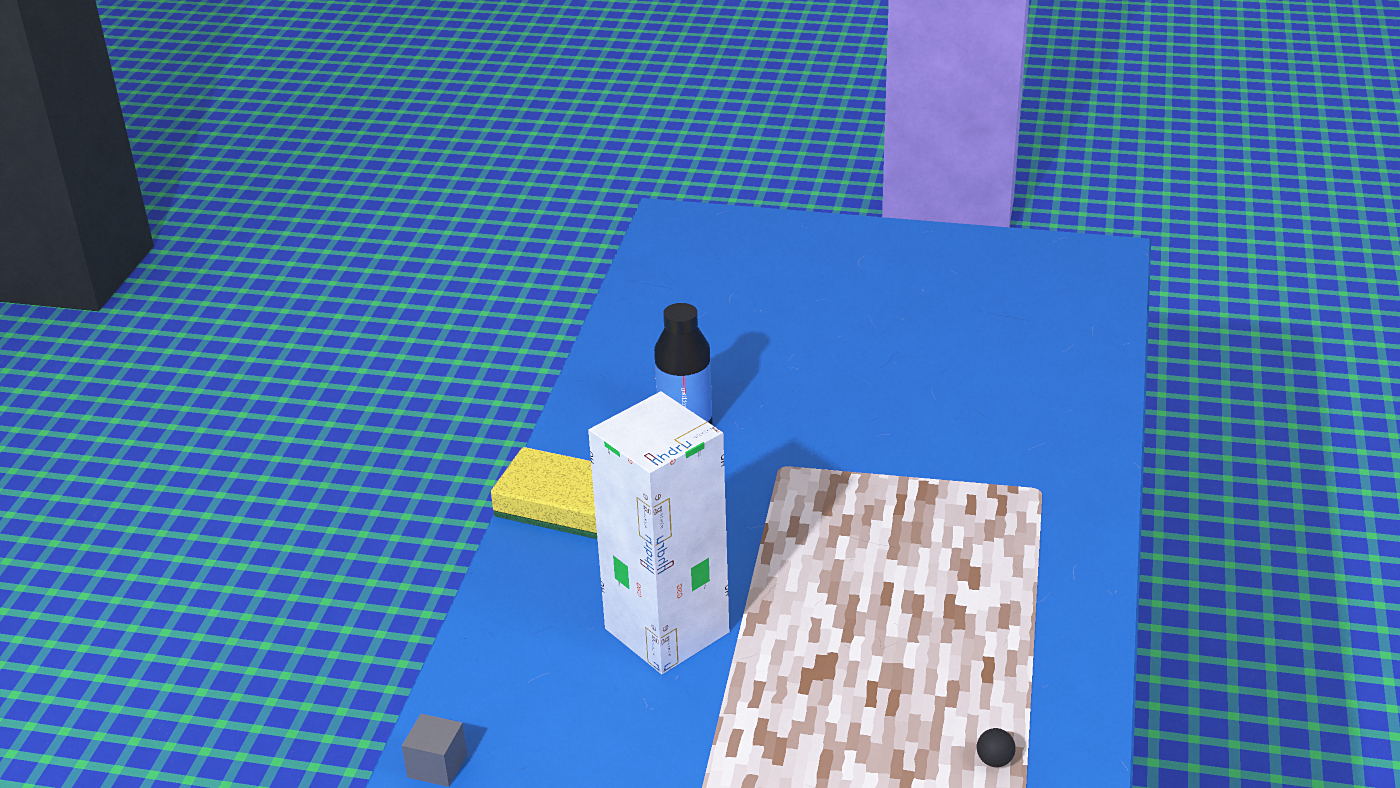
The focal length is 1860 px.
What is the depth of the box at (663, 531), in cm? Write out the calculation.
Physical size: about 21.6 cm
Edge pixels: (652, 396), (675, 665)
Size in the image = sqrt((675 - 652)^2 + (665 - 396)^2) = 270 px
Distance = focal length * physical size / size in the image = 1860 * 21.6 / 270 = 148.8 cm
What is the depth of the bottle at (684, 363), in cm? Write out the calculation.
Physical size: about 4.8 cm
Edge pixels: (655, 365), (709, 363)
Size in the image = sqrt((709 - 655)^2 + (365 - 363)^2) = 54 px
Distance = focal length * physical size / size in the image = 1860 * 4.8 / 54 = 165.3 cm
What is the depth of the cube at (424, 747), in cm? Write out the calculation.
Physical size: about 4.7 cm
Edge pixels: (403, 743), (465, 757)
Size in the image = sqrt((465 - 403)^2 + (757 - 743)^2) = 64 px
Distance = focal length * physical size / size in the image = 1860 * 4.7 / 64 = 136.6 cm
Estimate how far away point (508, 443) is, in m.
2.710
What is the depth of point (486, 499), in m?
2.607
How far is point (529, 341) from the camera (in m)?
2.922
